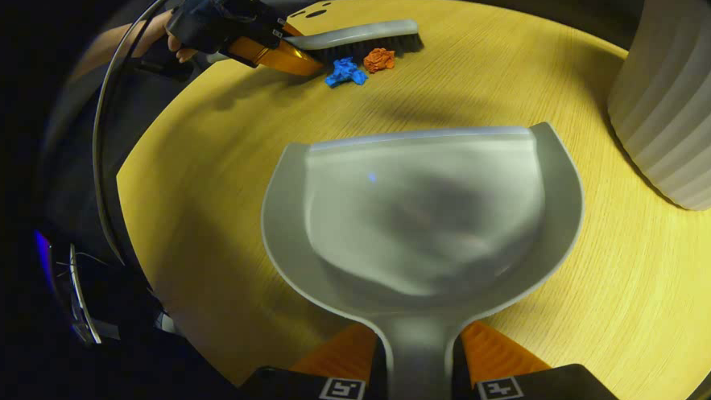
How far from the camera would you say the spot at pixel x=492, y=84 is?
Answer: 21.1 cm
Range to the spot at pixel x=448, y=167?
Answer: 17.0 cm
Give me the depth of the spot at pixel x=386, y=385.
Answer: 7.2 cm
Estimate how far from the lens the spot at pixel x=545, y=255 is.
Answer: 11.0 cm
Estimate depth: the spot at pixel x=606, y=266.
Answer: 11.1 cm
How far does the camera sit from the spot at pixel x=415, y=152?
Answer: 18.1 cm
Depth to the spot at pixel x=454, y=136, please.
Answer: 16.9 cm
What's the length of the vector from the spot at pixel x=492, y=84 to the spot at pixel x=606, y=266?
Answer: 22.2 cm
